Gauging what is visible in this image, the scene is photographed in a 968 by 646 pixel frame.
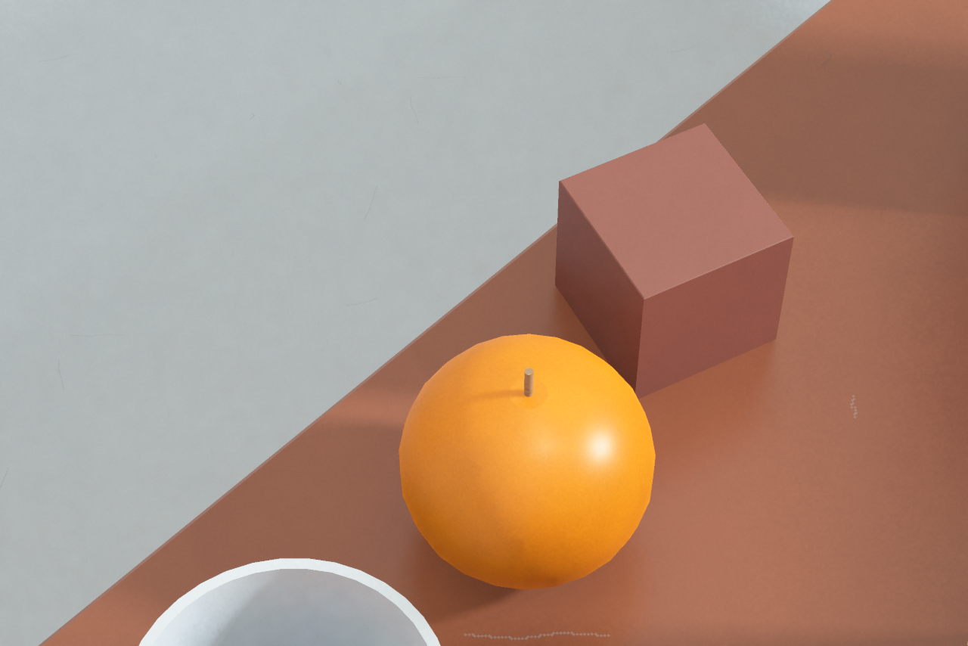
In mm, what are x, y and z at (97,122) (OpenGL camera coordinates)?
(-306, 159, -1723)

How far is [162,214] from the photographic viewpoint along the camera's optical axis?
1665 millimetres

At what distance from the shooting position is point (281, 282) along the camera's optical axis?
162.4 cm

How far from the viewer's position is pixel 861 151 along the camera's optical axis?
29.08 inches

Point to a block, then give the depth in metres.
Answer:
(671, 259), 0.644 metres

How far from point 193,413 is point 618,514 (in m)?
0.984

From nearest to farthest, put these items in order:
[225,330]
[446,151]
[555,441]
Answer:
[555,441], [225,330], [446,151]

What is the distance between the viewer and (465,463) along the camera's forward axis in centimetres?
59.1

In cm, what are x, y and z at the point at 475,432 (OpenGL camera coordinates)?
(-0.2, -3.0, -59.2)

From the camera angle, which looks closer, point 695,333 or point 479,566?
point 479,566

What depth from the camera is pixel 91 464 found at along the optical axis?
1.526 meters

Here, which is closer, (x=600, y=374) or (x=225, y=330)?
(x=600, y=374)

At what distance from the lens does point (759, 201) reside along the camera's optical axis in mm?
657

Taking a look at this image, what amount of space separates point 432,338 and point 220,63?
3.639 feet

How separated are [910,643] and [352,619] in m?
0.169

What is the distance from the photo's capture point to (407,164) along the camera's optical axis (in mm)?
1695

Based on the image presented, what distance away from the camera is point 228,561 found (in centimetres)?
64.1

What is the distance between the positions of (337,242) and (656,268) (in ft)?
3.346
